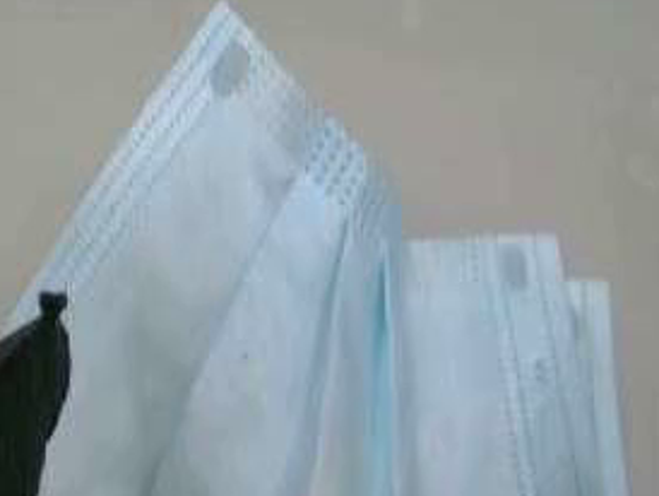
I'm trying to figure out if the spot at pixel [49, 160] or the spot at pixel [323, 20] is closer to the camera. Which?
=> the spot at pixel [49, 160]
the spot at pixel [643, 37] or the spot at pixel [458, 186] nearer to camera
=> the spot at pixel [458, 186]
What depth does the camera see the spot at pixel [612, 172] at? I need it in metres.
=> 0.218 m
